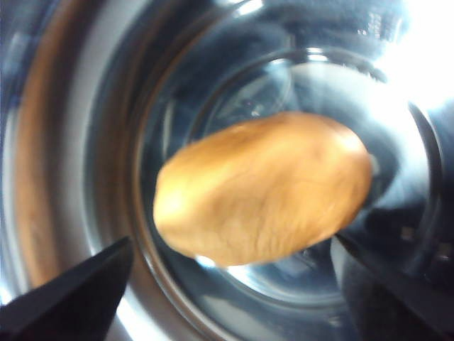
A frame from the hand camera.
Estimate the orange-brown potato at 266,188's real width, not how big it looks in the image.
around 53mm

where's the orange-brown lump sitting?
It's inside the shiny, round metal container.

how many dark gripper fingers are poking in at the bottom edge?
two

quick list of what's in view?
orange-brown potato-like object, shiny metal bowl or pot, dark gripper fingertips

